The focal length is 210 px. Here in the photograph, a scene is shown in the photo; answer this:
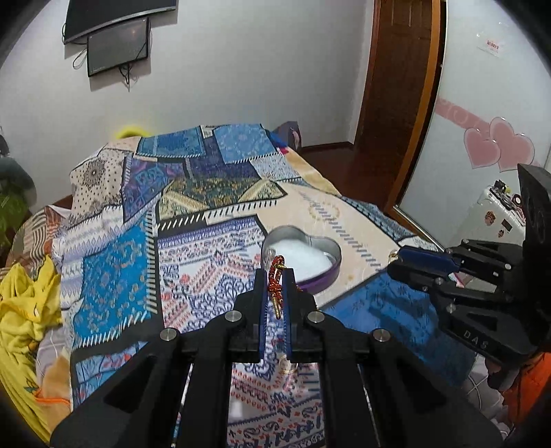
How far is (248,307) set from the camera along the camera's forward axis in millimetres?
87

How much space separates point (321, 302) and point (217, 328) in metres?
0.183

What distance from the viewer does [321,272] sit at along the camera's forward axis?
0.224 metres

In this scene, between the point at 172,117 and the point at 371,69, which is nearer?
the point at 172,117

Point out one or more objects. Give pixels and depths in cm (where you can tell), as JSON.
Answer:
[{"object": "gold ring", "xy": [288, 366]}, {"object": "wooden door", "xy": [396, 103], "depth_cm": 144.7}, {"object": "red braided bracelet", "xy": [274, 277]}, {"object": "purple heart-shaped tin", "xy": [324, 272], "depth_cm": 22.4}, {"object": "bedspread", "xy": [207, 193], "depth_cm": 37.4}]

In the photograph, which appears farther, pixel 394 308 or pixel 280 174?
pixel 280 174

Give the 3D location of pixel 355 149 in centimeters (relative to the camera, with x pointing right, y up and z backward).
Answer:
(87.6, 79.6, -211.2)

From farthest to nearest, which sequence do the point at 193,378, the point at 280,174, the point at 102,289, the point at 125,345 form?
the point at 280,174 > the point at 102,289 > the point at 125,345 > the point at 193,378

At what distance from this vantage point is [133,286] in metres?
0.223

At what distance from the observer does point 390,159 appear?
5.695 ft

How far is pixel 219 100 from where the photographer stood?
1.255m

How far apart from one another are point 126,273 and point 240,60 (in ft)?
4.824

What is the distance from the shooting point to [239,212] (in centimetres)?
35.4

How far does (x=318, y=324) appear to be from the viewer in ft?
0.244

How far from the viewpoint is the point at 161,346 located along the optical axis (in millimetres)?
58

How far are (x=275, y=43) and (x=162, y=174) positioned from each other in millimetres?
1348

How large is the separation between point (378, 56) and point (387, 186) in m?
1.288

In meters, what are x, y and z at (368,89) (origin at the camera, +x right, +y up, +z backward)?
(0.916, 1.309, -1.640)
